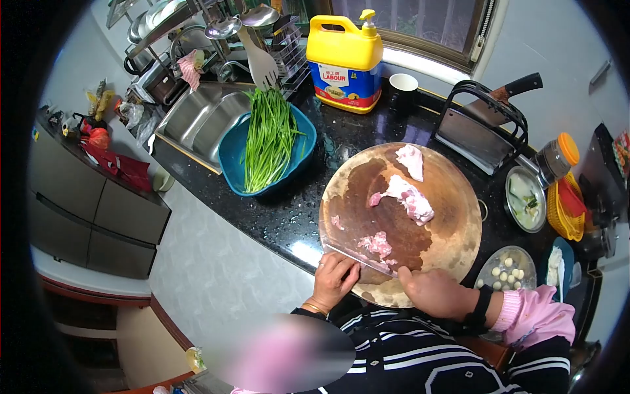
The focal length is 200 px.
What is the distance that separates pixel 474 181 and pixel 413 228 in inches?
9.72

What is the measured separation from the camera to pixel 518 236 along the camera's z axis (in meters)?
0.401

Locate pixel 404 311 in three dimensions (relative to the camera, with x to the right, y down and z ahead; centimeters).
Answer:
(12.9, 22.0, 31.9)

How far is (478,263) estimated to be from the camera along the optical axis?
390 millimetres

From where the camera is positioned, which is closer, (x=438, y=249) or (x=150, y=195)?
(x=438, y=249)

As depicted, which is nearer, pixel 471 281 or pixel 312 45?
pixel 471 281

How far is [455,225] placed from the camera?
1.309 feet

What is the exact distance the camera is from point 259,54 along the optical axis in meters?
0.412

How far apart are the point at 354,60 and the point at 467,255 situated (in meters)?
0.514

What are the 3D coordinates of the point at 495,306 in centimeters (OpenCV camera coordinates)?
(22.9, 16.0, 18.6)

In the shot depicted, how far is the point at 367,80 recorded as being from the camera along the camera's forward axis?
1.456 feet

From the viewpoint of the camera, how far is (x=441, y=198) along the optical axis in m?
0.426

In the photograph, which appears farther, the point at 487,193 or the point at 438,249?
the point at 487,193

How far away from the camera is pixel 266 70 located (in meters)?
0.450

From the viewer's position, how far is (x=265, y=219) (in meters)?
0.499

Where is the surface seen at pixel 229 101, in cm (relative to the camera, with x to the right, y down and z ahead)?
(-48.4, -42.3, 76.0)

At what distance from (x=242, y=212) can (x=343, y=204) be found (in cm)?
28.5

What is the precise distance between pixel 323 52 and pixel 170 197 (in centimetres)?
196.2

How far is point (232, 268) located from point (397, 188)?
1319mm

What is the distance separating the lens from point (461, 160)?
49.3cm

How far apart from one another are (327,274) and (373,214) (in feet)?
0.541
